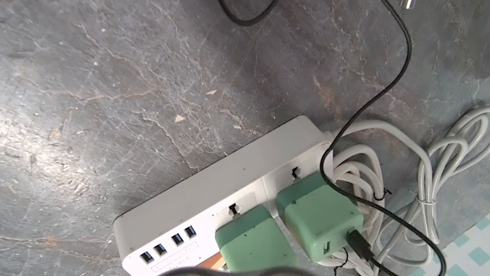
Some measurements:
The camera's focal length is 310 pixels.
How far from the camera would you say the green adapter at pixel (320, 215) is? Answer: about 20.2 cm
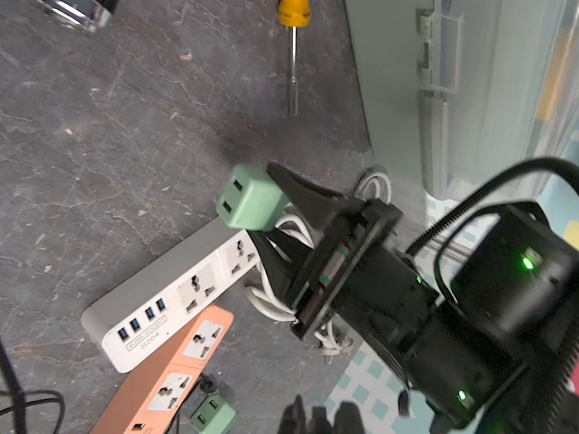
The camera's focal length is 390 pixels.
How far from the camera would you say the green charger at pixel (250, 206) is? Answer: about 28.7 cm
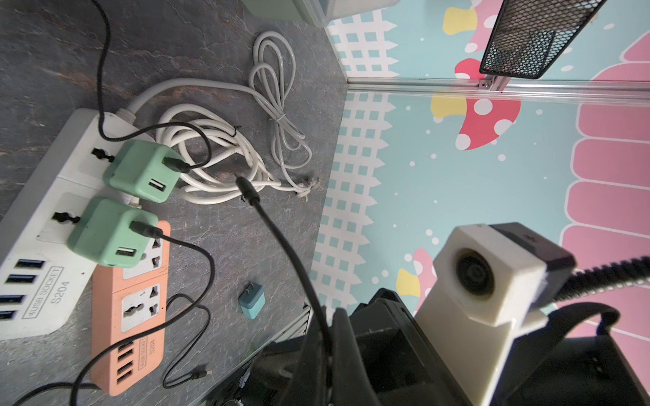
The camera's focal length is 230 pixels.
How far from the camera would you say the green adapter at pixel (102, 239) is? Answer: about 15.7 cm
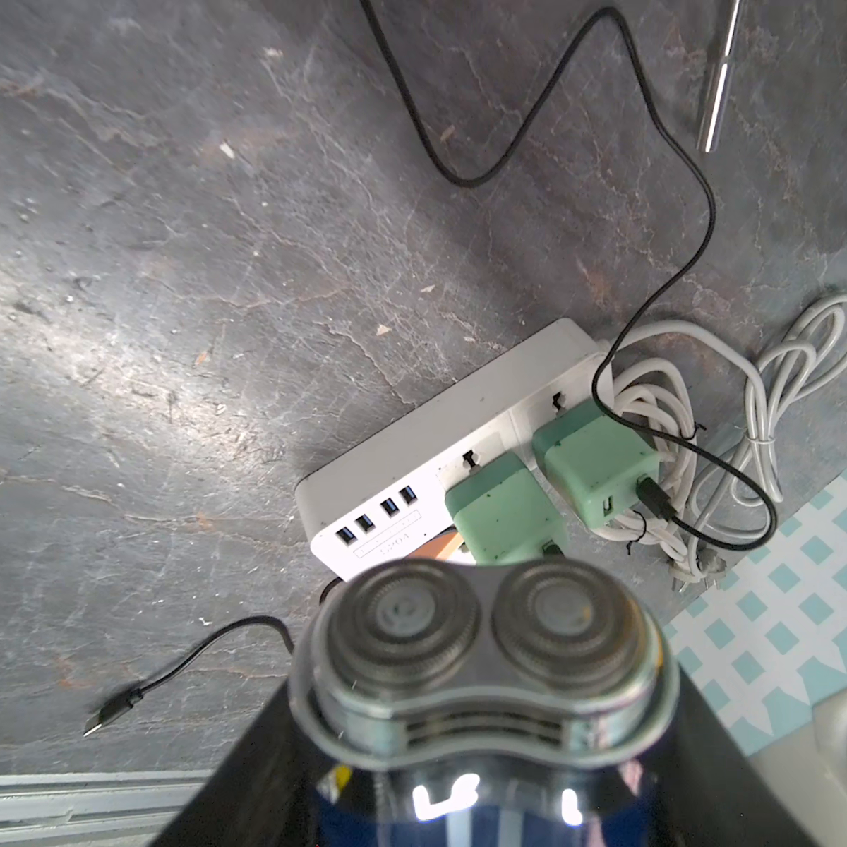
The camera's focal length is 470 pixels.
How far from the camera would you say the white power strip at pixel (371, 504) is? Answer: about 20.3 cm
